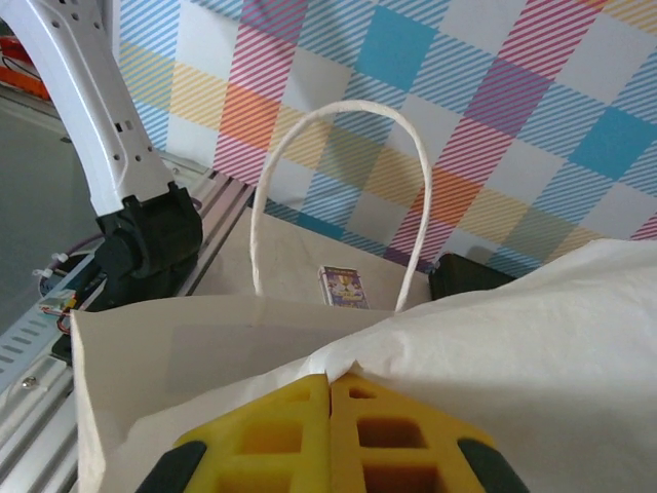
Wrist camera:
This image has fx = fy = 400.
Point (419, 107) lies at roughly 59.1 centimeters from the camera.
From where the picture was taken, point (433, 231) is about 71.2 centimeters away.
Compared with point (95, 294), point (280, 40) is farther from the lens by 11.5 centimeters.
